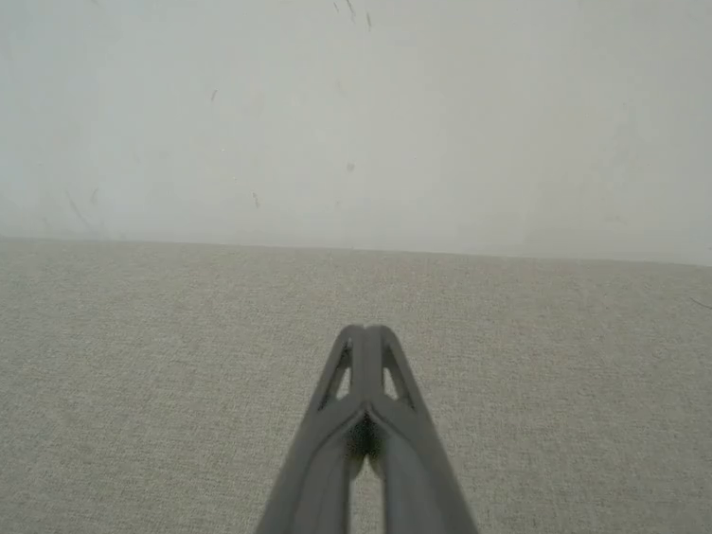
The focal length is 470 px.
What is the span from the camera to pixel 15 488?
9.14 inches

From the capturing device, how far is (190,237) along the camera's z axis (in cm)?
65.4

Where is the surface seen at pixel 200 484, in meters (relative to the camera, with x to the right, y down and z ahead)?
(-0.078, 0.109, 0.231)

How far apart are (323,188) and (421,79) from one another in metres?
0.174

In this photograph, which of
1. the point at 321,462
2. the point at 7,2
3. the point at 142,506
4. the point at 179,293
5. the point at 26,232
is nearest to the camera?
the point at 321,462

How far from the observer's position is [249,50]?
1.657 ft

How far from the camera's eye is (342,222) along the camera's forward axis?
23.77 inches

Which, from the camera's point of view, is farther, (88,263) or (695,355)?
(88,263)

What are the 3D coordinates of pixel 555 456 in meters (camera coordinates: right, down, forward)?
(0.105, 0.101, 0.241)

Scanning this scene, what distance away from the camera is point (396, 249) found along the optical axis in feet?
1.997

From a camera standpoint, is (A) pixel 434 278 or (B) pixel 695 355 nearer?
(B) pixel 695 355

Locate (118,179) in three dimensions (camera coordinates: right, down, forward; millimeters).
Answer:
(-312, -115, 623)

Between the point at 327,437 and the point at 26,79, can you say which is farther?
the point at 26,79

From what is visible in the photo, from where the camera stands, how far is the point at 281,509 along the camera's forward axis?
0.201 feet

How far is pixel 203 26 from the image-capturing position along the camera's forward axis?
0.498 m

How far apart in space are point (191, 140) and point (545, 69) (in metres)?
0.408

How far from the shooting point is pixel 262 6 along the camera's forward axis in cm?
47.9

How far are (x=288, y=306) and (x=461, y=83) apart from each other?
0.304 meters

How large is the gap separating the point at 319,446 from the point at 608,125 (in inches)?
20.85

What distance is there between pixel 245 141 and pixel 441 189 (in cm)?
24.1

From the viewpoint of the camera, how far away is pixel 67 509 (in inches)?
8.73

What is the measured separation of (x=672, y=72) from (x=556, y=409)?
0.387 meters

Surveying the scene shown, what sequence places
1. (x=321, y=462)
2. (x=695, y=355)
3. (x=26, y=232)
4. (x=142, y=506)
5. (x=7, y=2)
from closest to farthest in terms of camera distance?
(x=321, y=462), (x=142, y=506), (x=695, y=355), (x=7, y=2), (x=26, y=232)
